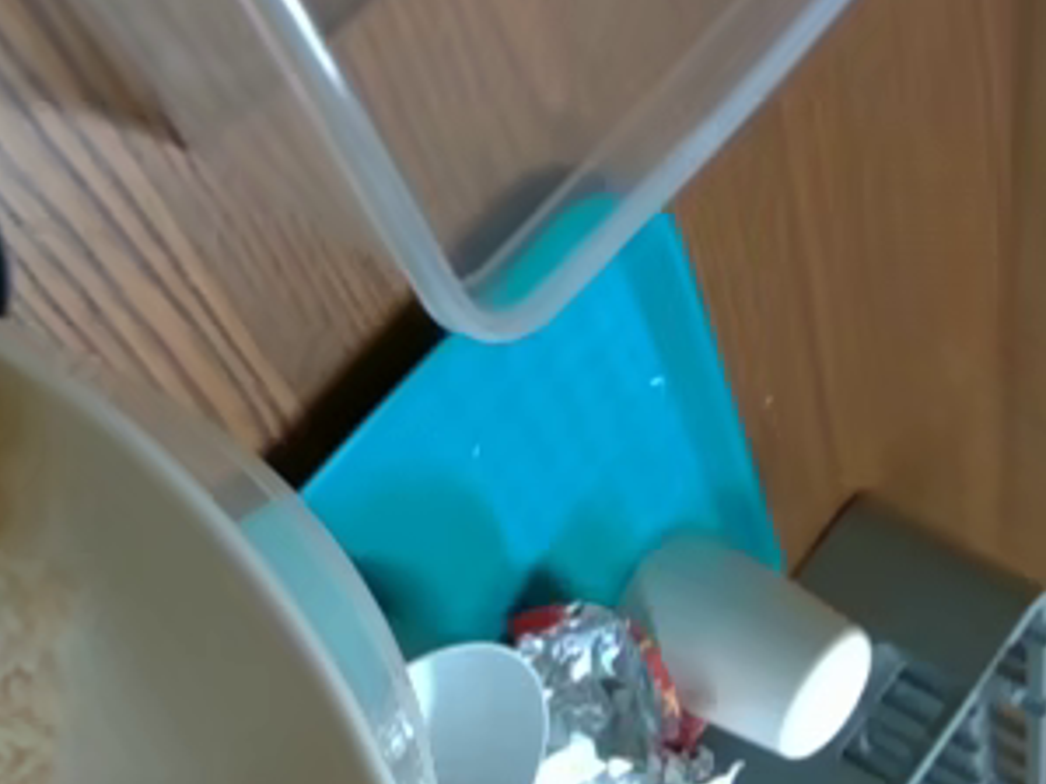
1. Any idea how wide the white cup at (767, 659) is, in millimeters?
Approx. 63mm
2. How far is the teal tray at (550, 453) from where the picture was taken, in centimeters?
Approx. 39.2cm
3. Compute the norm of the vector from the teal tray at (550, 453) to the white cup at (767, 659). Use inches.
Approx. 4.7in
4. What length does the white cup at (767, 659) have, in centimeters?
Approx. 9.7cm
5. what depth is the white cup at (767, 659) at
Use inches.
Approx. 16.8in
